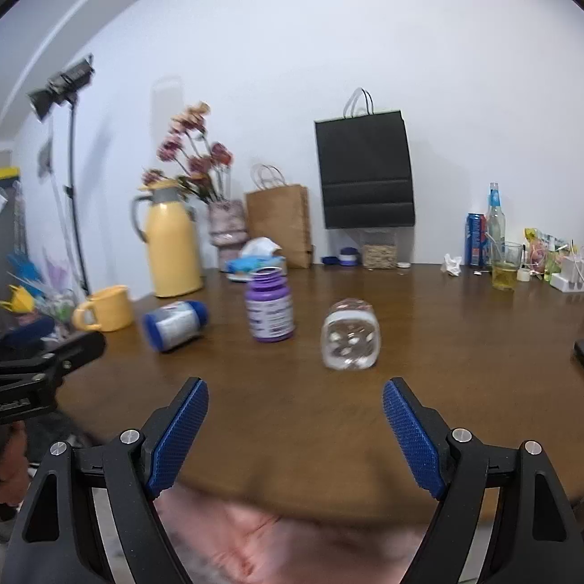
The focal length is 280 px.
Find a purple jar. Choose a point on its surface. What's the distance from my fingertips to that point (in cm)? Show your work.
Where the fingertips would meet: at (298, 380), depth ≈ 12.9 cm
Purple jar: at (268, 301), depth ≈ 37.1 cm
Forward = object depth - fingertip depth = 37.1 - 12.9 = 24.2 cm
Right of the fingertips ≈ -3.8 cm
Down from the fingertips ≈ -4.1 cm
Distance = sqrt(forward^2 + right^2 + down^2) = sqrt(24.2^2 + (-3.8)^2 + (-4.1)^2) = 24.8 cm
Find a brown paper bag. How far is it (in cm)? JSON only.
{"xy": [278, 215], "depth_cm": 83.7}
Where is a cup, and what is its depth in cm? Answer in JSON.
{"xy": [111, 309], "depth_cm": 47.5}
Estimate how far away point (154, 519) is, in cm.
4.4
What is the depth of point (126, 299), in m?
0.507
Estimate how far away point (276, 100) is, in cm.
74.7
